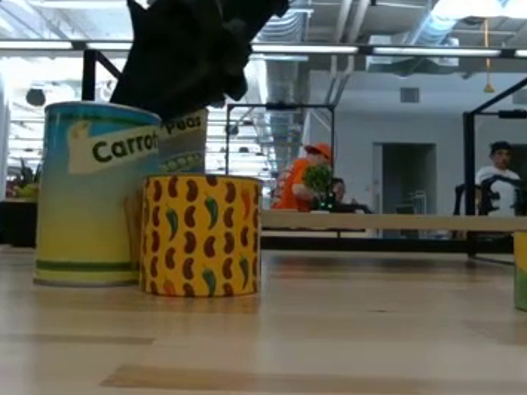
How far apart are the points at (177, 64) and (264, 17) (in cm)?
7.4
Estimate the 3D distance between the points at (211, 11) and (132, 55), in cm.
7.6
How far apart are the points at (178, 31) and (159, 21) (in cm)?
1.3
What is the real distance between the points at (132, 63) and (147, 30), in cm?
2.1
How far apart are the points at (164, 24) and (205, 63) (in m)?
0.031
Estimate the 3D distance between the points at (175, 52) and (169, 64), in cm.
0.9
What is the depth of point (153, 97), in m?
0.293
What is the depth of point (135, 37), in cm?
28.8
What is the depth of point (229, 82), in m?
0.414
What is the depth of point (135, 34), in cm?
28.7
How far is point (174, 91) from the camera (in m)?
0.297
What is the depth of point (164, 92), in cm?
29.1
